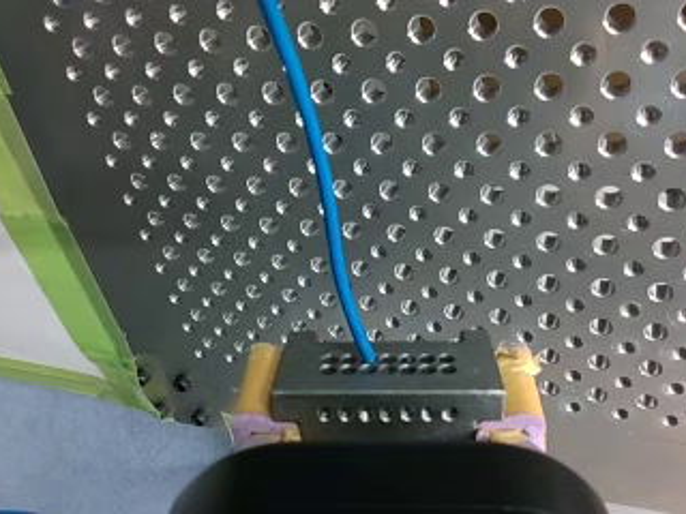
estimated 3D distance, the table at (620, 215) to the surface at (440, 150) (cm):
6.7
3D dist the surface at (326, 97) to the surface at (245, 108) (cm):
3.4
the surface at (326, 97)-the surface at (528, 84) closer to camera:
surface at (528, 84)
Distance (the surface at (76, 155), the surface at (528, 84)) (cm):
20.4
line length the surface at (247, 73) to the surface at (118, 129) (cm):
7.2
